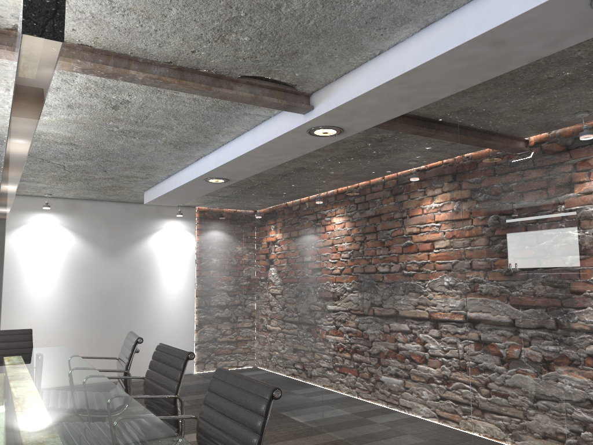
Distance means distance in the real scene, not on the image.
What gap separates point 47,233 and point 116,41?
4.39 m

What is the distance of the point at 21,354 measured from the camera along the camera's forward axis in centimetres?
335

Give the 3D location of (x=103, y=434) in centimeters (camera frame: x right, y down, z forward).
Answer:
(-59, 65, 157)

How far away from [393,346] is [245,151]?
1.62m

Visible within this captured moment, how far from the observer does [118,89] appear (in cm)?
263

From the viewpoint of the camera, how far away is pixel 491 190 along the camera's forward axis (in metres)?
2.79

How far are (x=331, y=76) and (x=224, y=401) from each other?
1.56 m

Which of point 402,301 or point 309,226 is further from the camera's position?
point 309,226

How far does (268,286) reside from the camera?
4.93 m

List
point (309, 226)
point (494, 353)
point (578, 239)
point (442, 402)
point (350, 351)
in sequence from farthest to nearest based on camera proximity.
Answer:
point (309, 226) → point (350, 351) → point (442, 402) → point (494, 353) → point (578, 239)

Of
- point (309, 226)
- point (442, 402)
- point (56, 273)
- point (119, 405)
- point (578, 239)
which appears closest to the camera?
point (119, 405)

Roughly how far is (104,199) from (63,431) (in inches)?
190

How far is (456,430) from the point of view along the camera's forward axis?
2915mm

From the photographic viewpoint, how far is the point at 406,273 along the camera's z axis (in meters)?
3.33

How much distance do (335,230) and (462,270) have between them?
1286 millimetres

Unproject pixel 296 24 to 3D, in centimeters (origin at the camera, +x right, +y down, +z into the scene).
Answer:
(0, -76, 198)

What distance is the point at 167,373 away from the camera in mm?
2543

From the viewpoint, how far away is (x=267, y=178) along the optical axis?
493 cm

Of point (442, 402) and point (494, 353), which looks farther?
point (442, 402)

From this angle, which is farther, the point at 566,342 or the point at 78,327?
the point at 78,327

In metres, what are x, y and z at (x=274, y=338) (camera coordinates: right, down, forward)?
(-0.20, 1.08, 4.79)

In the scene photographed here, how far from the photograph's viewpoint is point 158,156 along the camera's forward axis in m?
4.05

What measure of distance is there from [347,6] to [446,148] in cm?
146
